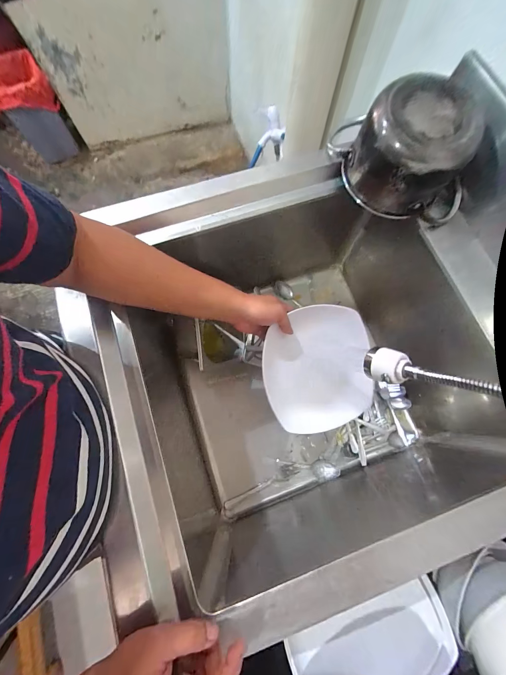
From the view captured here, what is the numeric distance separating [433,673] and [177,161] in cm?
238.3

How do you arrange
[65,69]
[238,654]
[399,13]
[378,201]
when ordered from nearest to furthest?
[238,654] < [378,201] < [399,13] < [65,69]

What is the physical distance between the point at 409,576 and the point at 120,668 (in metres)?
0.321

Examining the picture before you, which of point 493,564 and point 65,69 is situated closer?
point 493,564

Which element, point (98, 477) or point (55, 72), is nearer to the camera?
point (98, 477)

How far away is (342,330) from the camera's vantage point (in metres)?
0.539

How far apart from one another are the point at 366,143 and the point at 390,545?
0.562 metres

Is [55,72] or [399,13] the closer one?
[399,13]

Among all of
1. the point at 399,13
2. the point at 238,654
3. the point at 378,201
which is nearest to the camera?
the point at 238,654

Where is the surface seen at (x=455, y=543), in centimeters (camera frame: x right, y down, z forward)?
(24.7, 25.1, 33.3)

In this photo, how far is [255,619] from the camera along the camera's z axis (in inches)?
12.32

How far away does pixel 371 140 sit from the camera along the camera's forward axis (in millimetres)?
413

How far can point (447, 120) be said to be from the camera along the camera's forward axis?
37.3cm

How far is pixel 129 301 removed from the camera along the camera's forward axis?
0.390m

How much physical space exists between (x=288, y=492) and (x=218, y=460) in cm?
17.0

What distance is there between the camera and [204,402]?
66.2 cm

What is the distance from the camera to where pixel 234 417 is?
662mm

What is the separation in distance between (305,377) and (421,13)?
0.774 meters

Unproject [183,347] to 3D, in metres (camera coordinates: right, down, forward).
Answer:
(-0.152, 0.022, 0.601)

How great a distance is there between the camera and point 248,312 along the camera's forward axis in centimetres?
44.1

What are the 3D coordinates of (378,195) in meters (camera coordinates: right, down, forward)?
(0.199, -0.225, 0.432)

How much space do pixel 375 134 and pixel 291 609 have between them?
639 millimetres

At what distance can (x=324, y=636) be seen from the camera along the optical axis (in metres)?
0.391
